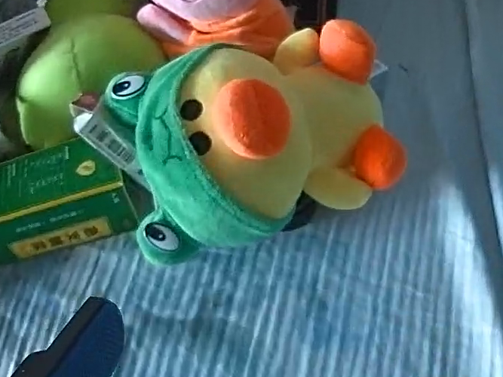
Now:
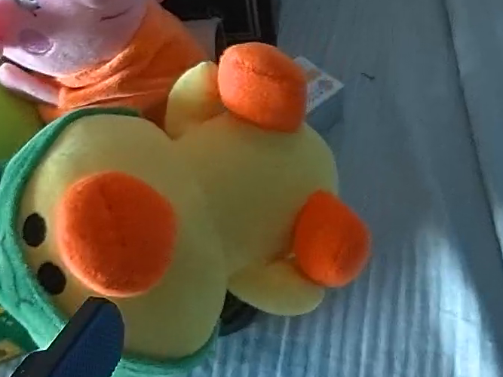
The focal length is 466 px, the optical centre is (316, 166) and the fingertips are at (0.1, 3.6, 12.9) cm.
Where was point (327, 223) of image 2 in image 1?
[379, 145]
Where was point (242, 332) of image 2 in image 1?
[300, 229]
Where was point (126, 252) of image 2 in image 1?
[264, 128]
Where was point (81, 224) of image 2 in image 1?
[238, 103]
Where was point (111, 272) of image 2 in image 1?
[253, 137]
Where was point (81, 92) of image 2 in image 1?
[208, 35]
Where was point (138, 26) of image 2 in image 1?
out of view
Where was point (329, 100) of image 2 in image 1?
[379, 75]
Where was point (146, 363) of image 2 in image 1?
[249, 214]
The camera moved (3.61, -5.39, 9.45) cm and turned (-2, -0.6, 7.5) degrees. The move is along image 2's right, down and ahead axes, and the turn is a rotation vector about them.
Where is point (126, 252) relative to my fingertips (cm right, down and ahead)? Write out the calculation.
Match in image 1: (264, 128)
Lens distortion: too large to triangulate
Estimated depth ≈ 14.4 cm
Right of the camera ≈ -6.3 cm
Down from the camera ≈ 2.9 cm
From the fingertips = (right, down, depth) - fingertips = (-6.3, 2.9, 14.4) - (0.1, 3.6, 12.9) = (-6.4, -0.7, 1.5) cm
Would closing now pinch that exact spot? no
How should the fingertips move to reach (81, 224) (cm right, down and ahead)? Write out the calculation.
Match in image 1: (238, 103)
Lens distortion: too large to triangulate
Estimated depth ≈ 13.9 cm
Right of the camera ≈ -7.7 cm
Down from the camera ≈ 1.9 cm
From the fingertips = (right, down, depth) - fingertips = (-7.7, 1.9, 13.9) - (0.1, 3.6, 12.9) = (-7.8, -1.7, 1.0) cm
Would closing now pinch that exact spot? no
